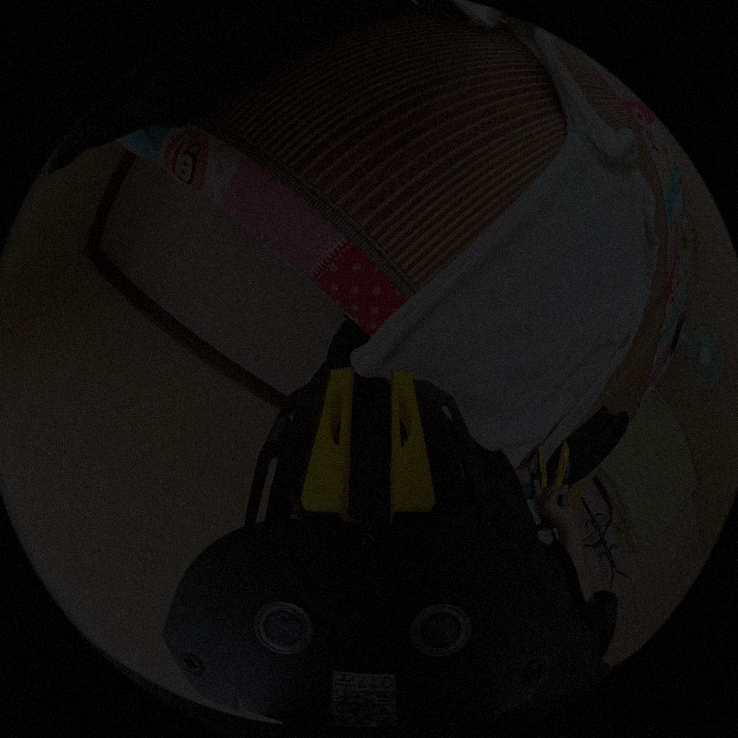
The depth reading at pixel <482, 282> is 10 inches.
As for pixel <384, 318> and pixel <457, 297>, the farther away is pixel <384, 318>.
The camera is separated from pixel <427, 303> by 10 inches.
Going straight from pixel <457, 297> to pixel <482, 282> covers 2 inches.
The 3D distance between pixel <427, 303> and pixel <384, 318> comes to 3 inches.
